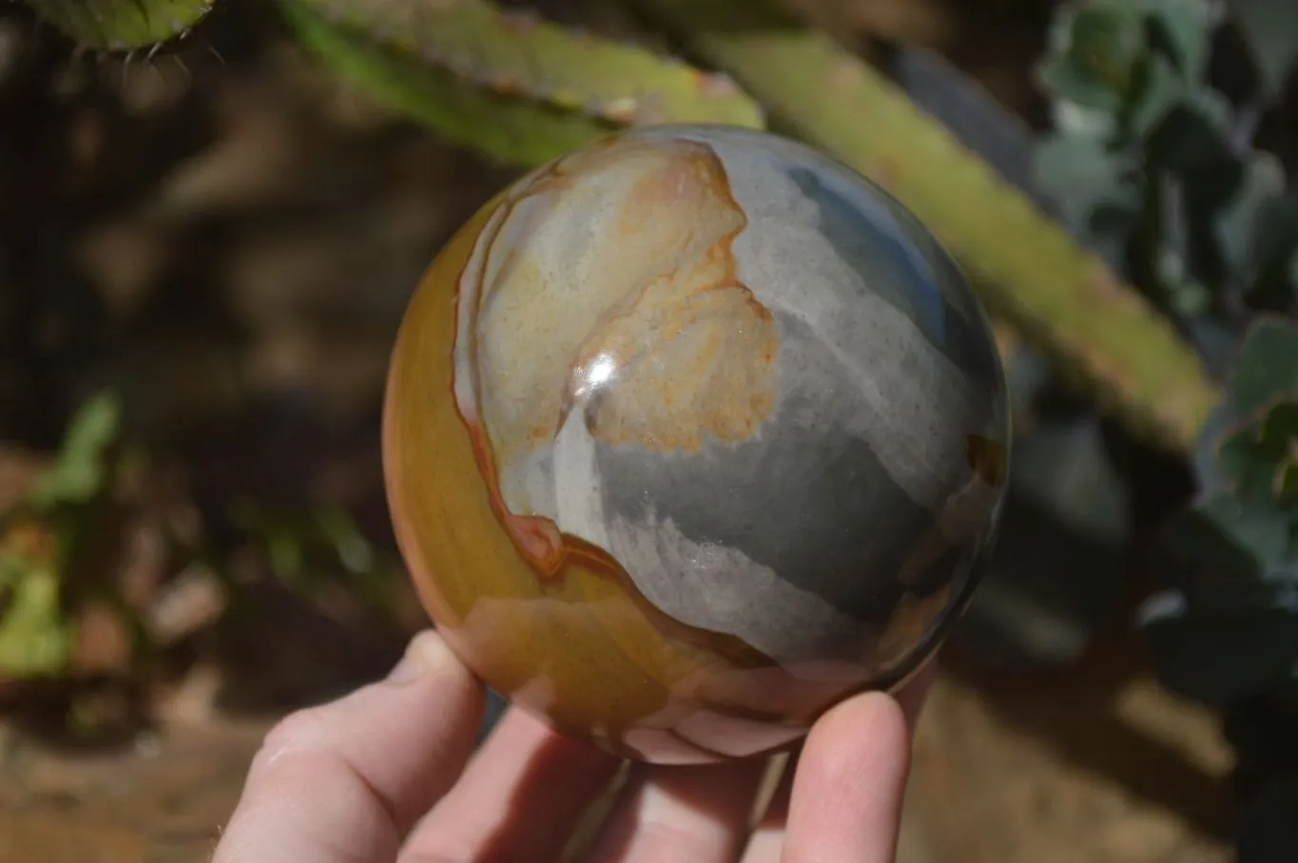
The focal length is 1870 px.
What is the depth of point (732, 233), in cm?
25.1
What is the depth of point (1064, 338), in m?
0.344
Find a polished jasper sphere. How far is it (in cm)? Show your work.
Pixel: (696, 443)
Endpoints: (612, 749), (774, 137)
Span in pixels = √((774 − 612)² + (749 − 137)²) = 633 px
Physical span ≈ 8.5 cm
Distance = focal length × physical span / span in pixels = 1870 × 8.5 / 633 = 25.1 cm
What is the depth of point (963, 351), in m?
0.256
